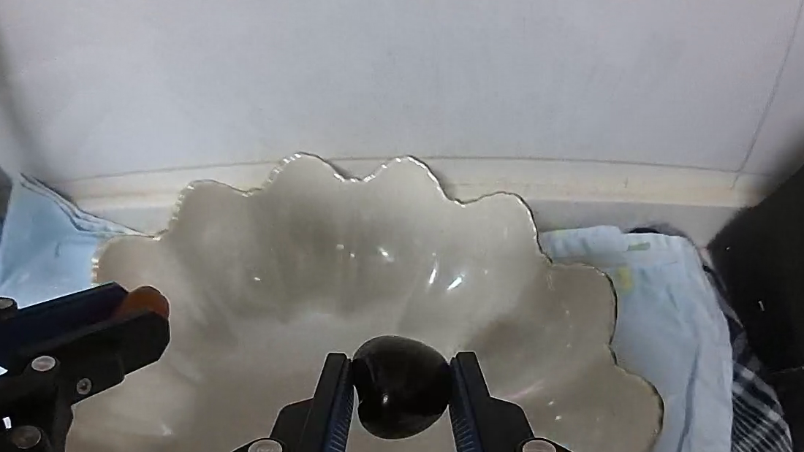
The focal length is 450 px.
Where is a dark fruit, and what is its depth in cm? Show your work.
Location: (400, 379)
Opposite edges: (357, 394), (451, 374)
Span in the image = √((451 − 357)² + (394 − 374)²) = 96 px
Real span ≈ 2.5 cm
Distance = focal length × real span / span in the image = 450 × 2.5 / 96 = 11.7 cm
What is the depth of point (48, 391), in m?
0.077
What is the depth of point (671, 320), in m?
0.214
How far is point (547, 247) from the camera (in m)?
0.261
